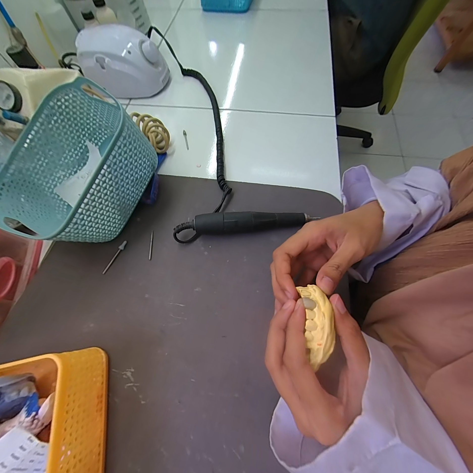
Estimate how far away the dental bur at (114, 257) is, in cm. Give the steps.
Opposite edges: (127, 240), (102, 273)
True span ≈ 5.4 cm
Apparent span = sqrt((127 - 102)^2 + (273 - 240)^2) = 41 px
Focal length ≈ 200 px
Distance from the camera = focal length * true span / apparent span = 200 * 5.4 / 41 = 26.3 cm
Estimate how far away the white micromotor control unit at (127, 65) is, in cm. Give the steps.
Opposite edges: (77, 63), (166, 63)
True span ≈ 17.0 cm
Apparent span = 166 - 77 = 89 px
Distance from the camera = focal length * true span / apparent span = 200 * 17.0 / 89 = 38.2 cm
